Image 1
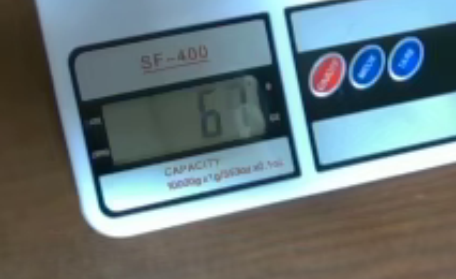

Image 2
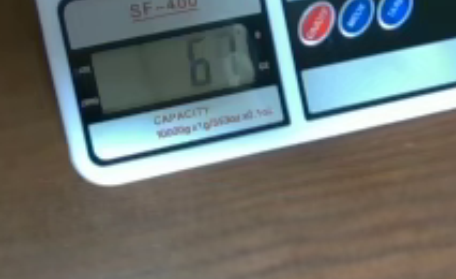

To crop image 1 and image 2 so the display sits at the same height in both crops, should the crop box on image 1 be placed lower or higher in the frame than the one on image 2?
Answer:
Lower
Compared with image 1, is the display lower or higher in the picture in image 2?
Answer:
Higher
